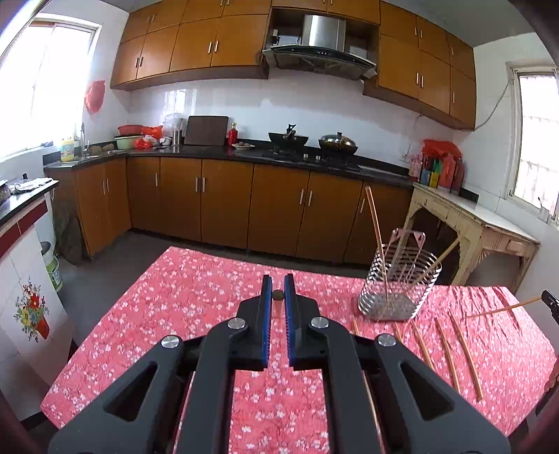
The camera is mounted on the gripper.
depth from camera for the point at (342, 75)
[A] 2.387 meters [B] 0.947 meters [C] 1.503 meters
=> C
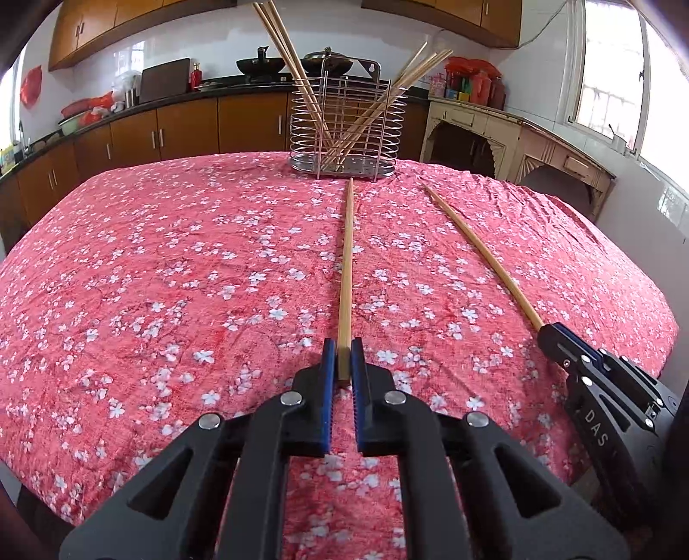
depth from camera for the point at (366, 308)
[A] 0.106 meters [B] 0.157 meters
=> B
